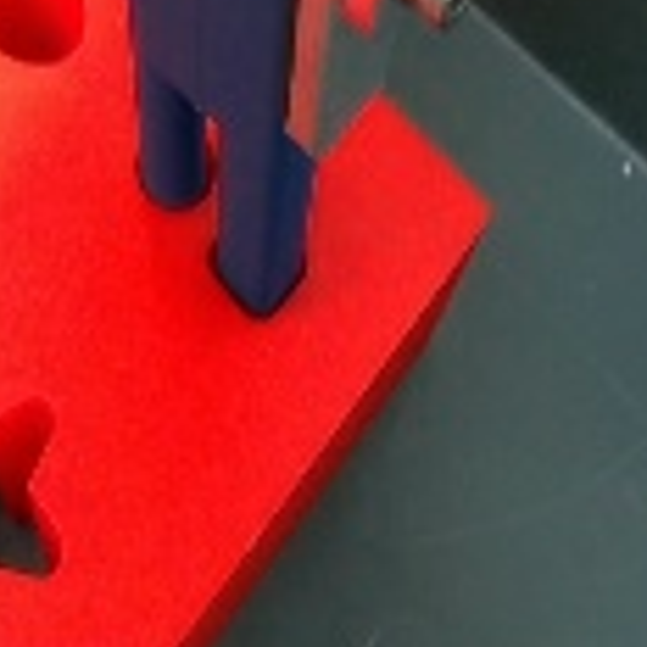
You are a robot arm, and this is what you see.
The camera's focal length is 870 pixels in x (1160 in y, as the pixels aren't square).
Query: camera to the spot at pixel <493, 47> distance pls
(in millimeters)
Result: Approximately 285 mm
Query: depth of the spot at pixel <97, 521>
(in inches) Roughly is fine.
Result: Approximately 6 in
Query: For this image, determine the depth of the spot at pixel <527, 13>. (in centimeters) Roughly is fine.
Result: Approximately 28 cm
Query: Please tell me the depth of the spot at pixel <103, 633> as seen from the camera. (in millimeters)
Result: Approximately 158 mm
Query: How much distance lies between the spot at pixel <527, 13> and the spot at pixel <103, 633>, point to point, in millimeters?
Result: Approximately 197 mm
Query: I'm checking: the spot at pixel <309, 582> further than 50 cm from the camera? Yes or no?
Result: No
